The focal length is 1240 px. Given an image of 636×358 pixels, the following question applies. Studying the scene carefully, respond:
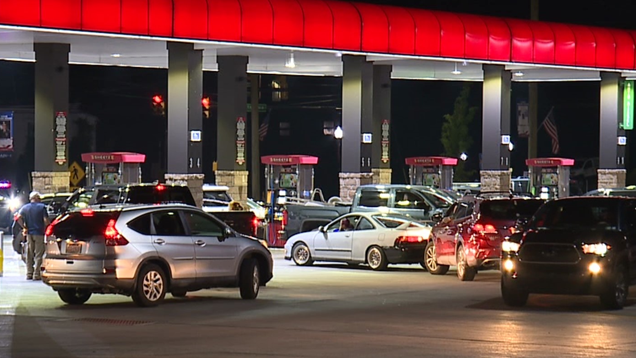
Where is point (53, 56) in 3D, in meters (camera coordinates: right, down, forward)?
(-8.09, -3.73, 37.64)

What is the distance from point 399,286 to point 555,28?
22.3 metres

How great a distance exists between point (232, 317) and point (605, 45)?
3064 centimetres

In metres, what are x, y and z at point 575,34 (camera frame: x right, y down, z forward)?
(9.26, -5.18, 44.78)

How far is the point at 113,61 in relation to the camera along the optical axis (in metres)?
44.4

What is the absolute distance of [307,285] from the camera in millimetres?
24363

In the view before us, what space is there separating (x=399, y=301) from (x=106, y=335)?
658cm

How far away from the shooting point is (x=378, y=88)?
46.3 metres

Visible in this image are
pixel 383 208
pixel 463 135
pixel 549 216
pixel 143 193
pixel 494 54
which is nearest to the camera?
pixel 549 216

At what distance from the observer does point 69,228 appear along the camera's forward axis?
1980 cm

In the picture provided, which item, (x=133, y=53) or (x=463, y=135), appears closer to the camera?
(x=133, y=53)

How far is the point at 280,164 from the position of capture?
42.8m

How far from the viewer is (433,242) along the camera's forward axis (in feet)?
88.8

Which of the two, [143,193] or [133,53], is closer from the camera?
[143,193]

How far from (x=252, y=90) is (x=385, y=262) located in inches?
1106

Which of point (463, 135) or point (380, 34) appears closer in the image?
point (380, 34)

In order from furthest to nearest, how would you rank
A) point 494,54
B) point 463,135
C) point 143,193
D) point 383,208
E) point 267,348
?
point 463,135, point 494,54, point 383,208, point 143,193, point 267,348

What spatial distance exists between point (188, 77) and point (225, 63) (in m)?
5.01

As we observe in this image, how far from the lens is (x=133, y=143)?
3063 inches

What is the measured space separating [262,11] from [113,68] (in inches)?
1745

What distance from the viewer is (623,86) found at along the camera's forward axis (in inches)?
1940

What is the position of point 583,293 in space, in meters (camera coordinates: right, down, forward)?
(4.17, 1.80, 19.54)

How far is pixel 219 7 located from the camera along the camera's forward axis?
3488 cm
